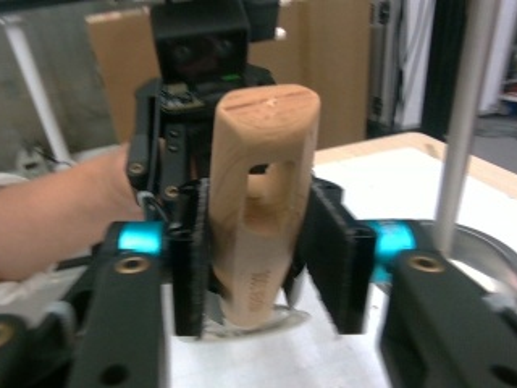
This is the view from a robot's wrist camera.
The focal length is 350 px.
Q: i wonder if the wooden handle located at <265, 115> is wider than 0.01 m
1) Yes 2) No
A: 1
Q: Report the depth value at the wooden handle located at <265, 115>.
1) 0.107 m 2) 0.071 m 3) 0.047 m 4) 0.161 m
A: 2
